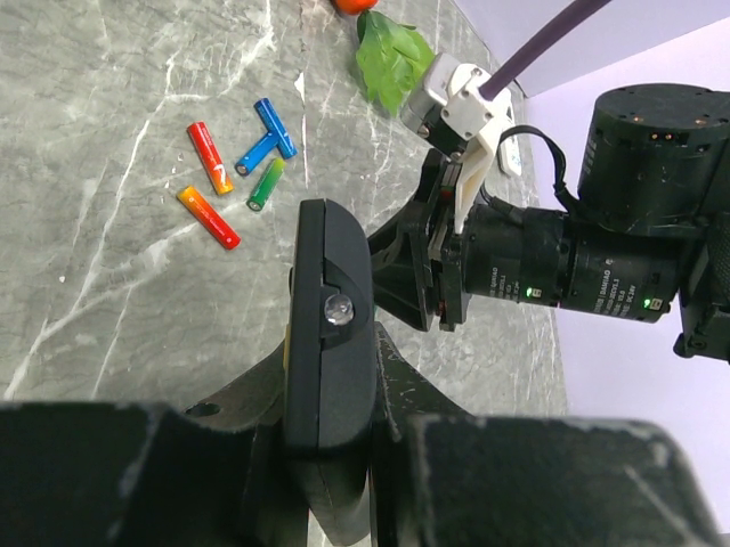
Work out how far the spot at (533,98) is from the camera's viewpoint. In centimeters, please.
It's about 90.0 centimeters away.
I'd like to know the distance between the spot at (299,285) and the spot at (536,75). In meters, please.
They're about 0.934 meters apart.
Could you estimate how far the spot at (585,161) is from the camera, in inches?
That's 8.6 inches.
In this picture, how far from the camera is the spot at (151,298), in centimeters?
Roughly 23.0 centimeters.
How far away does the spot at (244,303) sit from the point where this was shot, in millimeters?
Estimated at 275 millimeters.
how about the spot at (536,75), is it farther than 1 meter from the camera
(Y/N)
N
